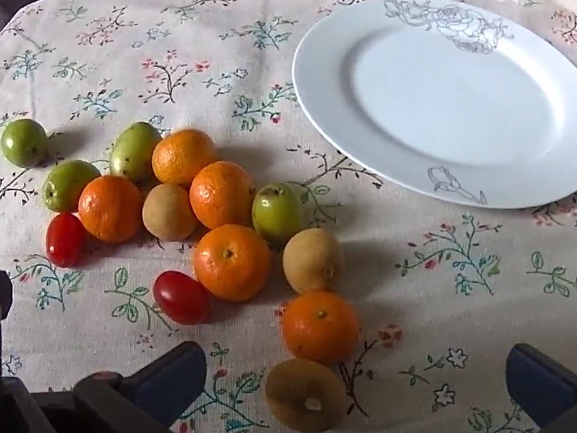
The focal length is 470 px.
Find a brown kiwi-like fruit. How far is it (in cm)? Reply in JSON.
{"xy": [304, 394], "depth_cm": 15.4}
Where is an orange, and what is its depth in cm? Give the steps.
Pixel: (231, 258)
Edges: (205, 234), (261, 290)
Apparent span = √((261 − 205)² + (290 − 234)²) = 79 px
Real span ≈ 3.2 cm
Distance from the camera = focal length × real span / apparent span = 470 × 3.2 / 79 = 19.0 cm
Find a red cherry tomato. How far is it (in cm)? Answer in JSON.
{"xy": [179, 295], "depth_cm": 17.9}
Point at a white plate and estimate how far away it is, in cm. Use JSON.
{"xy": [440, 94], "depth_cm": 27.7}
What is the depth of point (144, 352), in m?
0.180
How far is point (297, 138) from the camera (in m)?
0.253
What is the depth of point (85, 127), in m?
0.251
